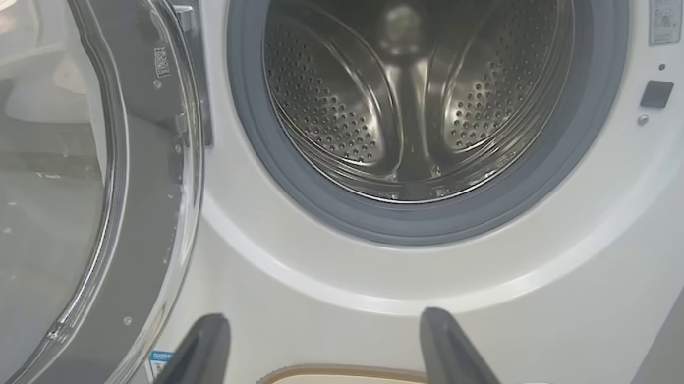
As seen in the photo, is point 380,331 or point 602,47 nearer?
point 602,47

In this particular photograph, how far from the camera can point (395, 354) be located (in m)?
0.524

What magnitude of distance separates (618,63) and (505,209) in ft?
0.490

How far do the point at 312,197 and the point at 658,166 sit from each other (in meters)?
0.307

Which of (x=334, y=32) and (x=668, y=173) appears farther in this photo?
(x=334, y=32)

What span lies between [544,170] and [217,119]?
292mm

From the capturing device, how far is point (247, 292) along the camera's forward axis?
49.2 centimetres

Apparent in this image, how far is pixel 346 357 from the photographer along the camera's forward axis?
528 millimetres

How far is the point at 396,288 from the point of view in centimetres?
50.1

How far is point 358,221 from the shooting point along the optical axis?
474 mm

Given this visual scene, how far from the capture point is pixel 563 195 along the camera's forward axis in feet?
1.473

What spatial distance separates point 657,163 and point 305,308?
0.353 m

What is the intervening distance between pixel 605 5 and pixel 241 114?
0.298 meters

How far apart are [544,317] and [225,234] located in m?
0.332

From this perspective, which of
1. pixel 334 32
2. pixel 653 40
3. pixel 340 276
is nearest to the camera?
pixel 653 40

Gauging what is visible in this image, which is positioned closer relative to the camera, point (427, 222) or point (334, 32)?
point (427, 222)

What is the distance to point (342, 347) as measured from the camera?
0.521 meters

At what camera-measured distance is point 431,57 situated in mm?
656

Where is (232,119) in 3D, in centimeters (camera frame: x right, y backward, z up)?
(-9.5, -42.9, 6.2)

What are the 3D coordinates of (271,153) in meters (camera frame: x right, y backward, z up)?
(-0.064, -0.446, 0.034)

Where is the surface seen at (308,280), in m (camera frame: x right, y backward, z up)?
(-0.035, -0.495, -0.092)

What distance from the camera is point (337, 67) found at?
67.4 cm

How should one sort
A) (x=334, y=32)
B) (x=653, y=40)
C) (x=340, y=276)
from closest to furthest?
(x=653, y=40)
(x=340, y=276)
(x=334, y=32)
